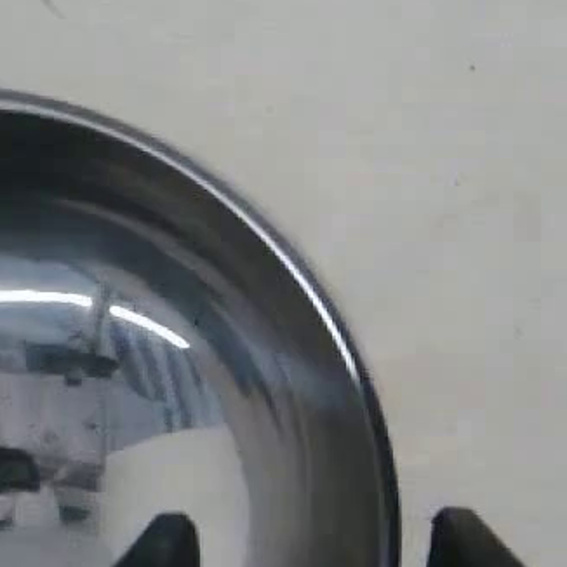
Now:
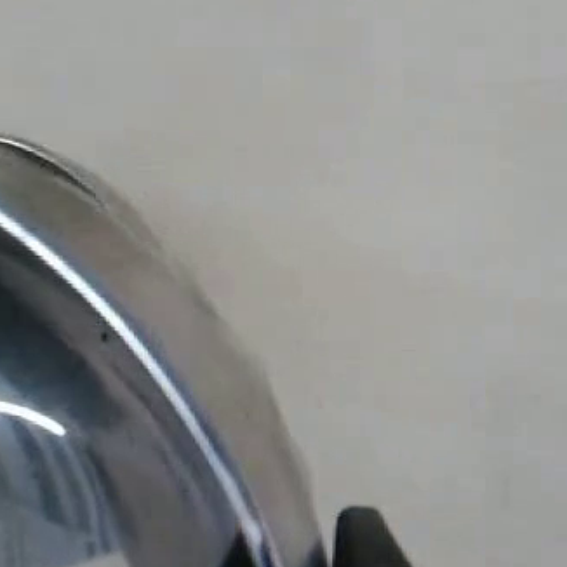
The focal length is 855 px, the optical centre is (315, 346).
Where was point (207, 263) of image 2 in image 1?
out of view
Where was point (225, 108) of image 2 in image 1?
out of view
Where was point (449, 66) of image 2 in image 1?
out of view
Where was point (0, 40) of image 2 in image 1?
out of view
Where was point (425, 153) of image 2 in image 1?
out of view
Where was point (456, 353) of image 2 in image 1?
out of view
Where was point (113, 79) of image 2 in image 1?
out of view
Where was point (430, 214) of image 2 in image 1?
out of view
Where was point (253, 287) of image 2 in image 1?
out of view
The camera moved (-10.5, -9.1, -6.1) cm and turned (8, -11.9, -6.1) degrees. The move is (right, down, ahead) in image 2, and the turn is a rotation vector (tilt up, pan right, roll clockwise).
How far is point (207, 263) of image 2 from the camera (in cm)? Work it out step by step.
Match in image 1: out of view, so can't triangulate
Estimated depth ≈ 30.9 cm
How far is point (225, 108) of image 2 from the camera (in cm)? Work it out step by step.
Match in image 1: out of view, so can't triangulate
Estimated depth ≈ 30.9 cm
